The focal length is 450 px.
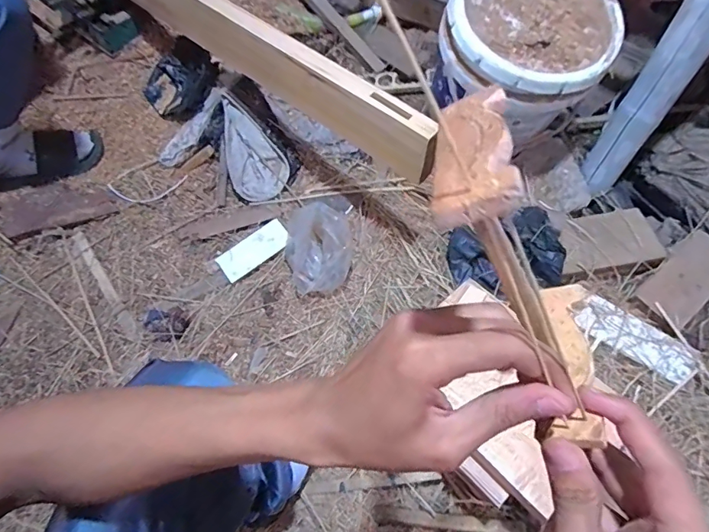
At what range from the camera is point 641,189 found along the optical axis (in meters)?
1.00

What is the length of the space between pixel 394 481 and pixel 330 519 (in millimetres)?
118

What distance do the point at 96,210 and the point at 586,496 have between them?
992 mm

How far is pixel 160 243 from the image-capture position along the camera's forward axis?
36.12 inches

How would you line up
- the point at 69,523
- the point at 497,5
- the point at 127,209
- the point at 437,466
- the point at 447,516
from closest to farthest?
the point at 437,466, the point at 69,523, the point at 447,516, the point at 497,5, the point at 127,209

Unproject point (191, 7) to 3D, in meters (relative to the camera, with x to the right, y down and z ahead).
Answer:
(-0.378, -0.595, 1.004)

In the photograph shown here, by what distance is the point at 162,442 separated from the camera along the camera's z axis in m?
0.25

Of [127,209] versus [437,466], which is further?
[127,209]

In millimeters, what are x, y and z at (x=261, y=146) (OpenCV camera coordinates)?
(-208, -264, 975)

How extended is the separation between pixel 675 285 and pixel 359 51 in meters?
0.89

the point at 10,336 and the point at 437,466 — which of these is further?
the point at 10,336

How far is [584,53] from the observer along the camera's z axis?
0.79 meters

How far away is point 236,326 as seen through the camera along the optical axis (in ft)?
2.79

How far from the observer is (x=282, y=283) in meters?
0.90

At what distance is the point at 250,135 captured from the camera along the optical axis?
3.186 feet

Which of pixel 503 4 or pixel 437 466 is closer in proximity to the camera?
pixel 437 466

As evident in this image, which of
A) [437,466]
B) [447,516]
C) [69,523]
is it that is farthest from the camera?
[447,516]

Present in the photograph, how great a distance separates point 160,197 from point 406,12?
30.15 inches

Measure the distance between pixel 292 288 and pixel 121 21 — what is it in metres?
0.77

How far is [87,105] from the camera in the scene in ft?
3.39

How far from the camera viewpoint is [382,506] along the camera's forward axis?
717 millimetres

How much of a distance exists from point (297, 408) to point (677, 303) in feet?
2.99

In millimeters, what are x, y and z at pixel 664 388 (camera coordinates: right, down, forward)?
(520, 207, 791)
